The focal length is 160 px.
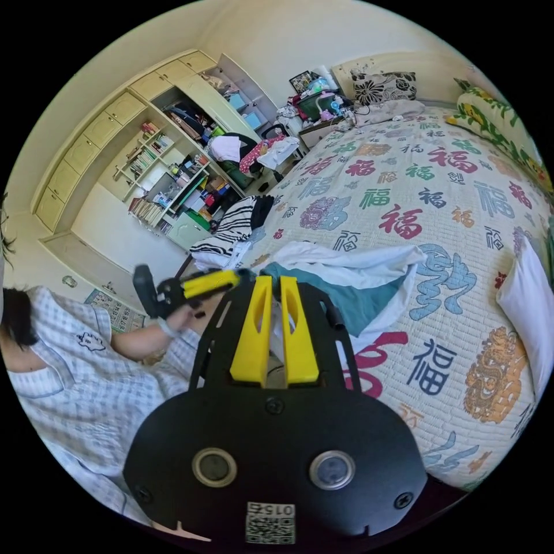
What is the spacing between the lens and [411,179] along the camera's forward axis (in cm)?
37.3

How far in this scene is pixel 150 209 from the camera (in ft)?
5.629

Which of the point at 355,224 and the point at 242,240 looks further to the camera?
the point at 242,240

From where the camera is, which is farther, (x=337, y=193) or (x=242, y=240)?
(x=242, y=240)

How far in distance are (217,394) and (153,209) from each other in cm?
262.9

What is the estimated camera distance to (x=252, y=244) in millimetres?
733

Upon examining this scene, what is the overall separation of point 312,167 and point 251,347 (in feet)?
3.413

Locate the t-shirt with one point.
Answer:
(346, 283)

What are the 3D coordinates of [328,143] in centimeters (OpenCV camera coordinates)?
(35.6, -102.4, 91.8)

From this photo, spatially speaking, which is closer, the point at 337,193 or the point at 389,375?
the point at 389,375

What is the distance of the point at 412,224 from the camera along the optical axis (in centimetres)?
31.7

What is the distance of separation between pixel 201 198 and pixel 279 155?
1.620 m

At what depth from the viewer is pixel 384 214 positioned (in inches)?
15.08

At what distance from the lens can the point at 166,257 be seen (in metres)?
2.508

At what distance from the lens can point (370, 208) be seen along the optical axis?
1.380ft

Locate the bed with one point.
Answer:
(450, 190)

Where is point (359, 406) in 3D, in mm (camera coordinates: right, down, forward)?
(27, 43, 43)

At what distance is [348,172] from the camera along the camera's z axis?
579 millimetres

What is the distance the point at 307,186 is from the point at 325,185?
11.4cm
